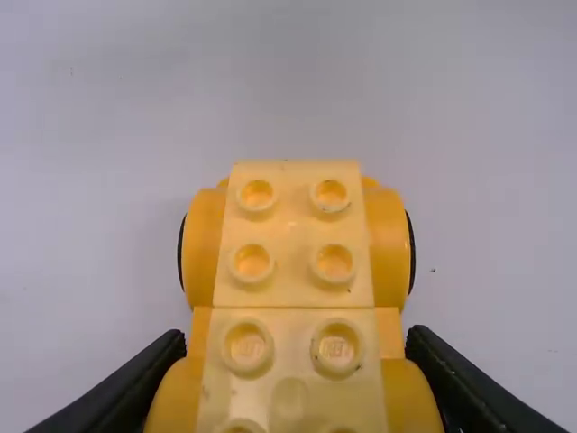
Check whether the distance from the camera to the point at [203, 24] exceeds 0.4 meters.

No

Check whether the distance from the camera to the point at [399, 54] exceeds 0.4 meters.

No

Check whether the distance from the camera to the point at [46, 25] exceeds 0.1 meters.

Yes

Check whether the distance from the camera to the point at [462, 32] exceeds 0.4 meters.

No

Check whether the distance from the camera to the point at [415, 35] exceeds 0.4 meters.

No

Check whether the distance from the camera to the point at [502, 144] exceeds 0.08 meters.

Yes

